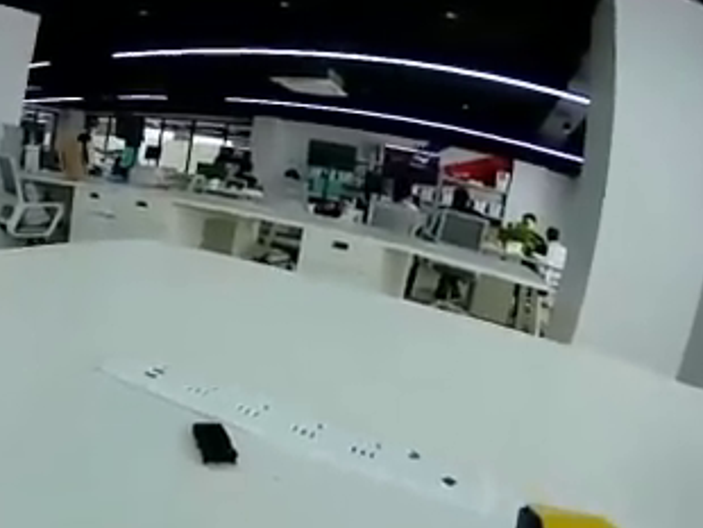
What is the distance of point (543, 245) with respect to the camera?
4989 mm

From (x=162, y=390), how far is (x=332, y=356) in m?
0.20

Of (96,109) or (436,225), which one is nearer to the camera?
(436,225)

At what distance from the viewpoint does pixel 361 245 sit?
7.357ft

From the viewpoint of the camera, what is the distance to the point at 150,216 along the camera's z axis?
2515 millimetres

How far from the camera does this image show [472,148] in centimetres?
532.9

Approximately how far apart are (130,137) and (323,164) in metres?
2.17

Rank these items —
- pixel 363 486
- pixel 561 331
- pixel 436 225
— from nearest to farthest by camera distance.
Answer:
1. pixel 363 486
2. pixel 561 331
3. pixel 436 225

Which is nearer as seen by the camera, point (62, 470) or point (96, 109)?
point (62, 470)

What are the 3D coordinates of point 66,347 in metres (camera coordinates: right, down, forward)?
(-0.234, 0.068, 0.341)

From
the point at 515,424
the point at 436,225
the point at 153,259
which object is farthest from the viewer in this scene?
the point at 436,225

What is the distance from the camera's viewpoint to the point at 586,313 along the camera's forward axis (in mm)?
2223

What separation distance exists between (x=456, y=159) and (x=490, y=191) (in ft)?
1.72

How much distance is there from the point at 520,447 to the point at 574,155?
18.997 feet

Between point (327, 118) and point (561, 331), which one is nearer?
point (561, 331)

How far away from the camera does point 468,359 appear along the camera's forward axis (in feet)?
1.88

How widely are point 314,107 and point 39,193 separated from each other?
10.358 feet

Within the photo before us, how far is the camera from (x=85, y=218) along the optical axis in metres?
2.62

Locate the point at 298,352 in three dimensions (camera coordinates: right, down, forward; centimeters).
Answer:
(-5.2, 8.7, 46.3)

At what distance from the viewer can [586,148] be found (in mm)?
2585

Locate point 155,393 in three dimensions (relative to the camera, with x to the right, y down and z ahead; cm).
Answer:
(-13.6, 9.1, 30.7)

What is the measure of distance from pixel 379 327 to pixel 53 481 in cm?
48.0

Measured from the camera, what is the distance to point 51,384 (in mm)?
274
